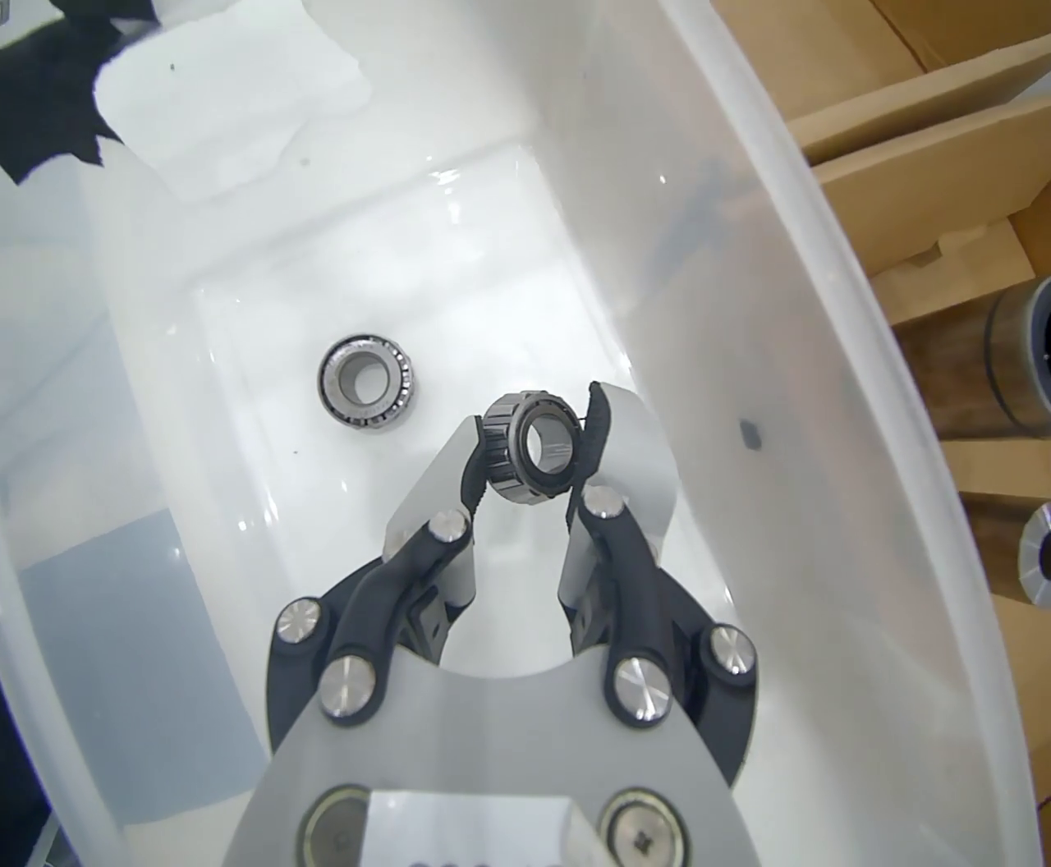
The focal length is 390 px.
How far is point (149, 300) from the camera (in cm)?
17.0
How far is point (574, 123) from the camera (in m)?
0.135
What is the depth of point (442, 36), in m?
0.120
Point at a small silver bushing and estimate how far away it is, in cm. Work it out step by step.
Pixel: (355, 353)
Opposite edges: (318, 380), (414, 380)
Span in pixels = 414 - 318 = 96 px
True span ≈ 3.8 cm
Depth = focal length × true span / span in pixels = 390 × 3.8 / 96 = 15.4 cm
